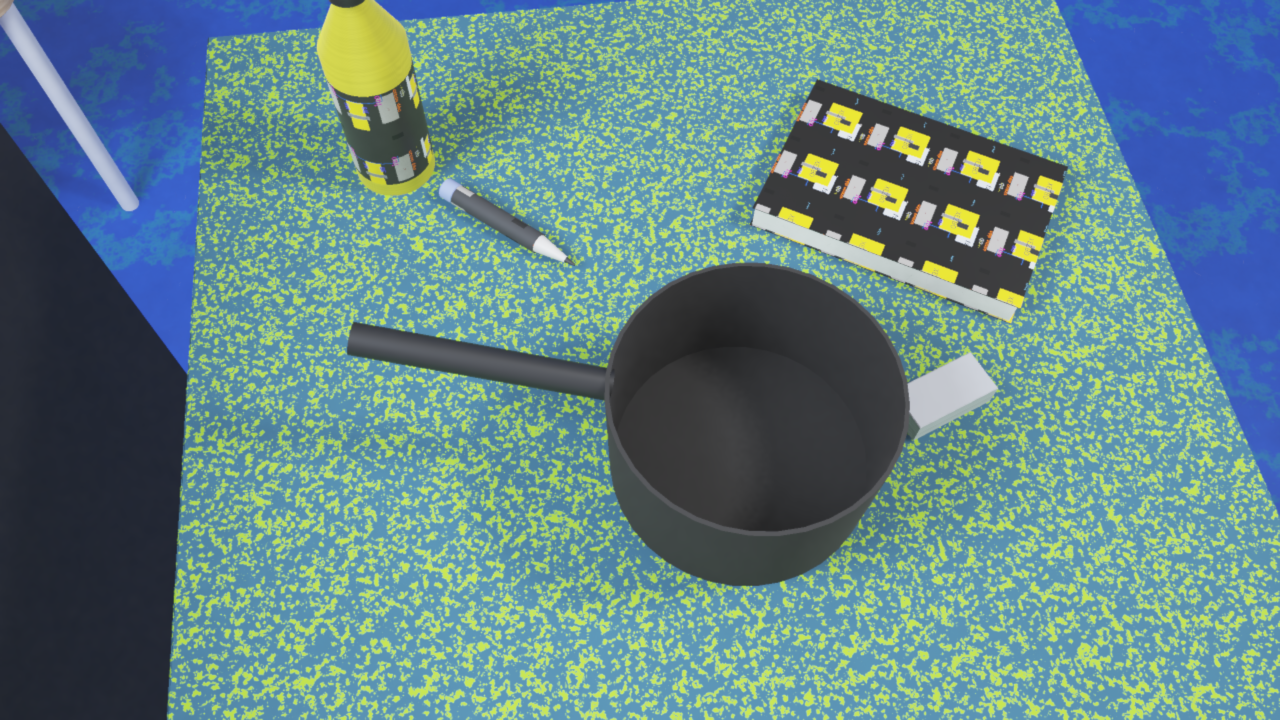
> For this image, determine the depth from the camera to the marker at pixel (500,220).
35.5 inches
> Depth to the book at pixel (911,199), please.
35.8 inches
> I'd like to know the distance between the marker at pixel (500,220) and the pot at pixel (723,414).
9.6 inches
